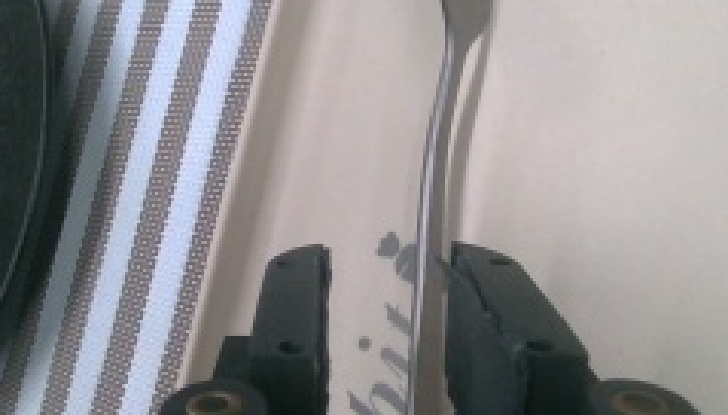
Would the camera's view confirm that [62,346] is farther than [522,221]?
Yes

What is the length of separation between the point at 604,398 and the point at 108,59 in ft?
0.643

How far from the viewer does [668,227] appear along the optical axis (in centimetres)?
12.9

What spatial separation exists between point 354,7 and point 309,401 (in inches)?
4.82

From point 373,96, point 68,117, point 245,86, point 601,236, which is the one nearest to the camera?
point 601,236

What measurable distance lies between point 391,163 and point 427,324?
0.130 ft

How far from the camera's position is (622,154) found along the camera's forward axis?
5.37 inches

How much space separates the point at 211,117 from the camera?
0.624 feet

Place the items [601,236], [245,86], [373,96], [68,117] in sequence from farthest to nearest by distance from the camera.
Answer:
[68,117], [245,86], [373,96], [601,236]

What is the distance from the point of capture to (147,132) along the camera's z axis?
201 mm

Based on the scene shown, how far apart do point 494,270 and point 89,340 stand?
5.62 inches

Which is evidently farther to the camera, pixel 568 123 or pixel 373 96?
pixel 373 96

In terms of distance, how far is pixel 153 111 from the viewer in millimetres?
202

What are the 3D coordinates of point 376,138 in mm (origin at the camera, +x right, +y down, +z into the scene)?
(3, -16, 163)

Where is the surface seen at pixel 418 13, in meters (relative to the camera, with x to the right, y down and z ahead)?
(0.013, -0.047, 0.166)

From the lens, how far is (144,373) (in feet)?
0.589

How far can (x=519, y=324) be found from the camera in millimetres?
81

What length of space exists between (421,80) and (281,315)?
9.0 cm

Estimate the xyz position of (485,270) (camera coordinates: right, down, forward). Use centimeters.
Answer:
(1.7, 0.9, 9.7)

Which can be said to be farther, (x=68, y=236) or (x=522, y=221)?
(x=68, y=236)

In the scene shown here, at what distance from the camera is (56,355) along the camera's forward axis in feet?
0.648

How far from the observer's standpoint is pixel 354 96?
0.552 ft

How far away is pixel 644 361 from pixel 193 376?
0.331 feet
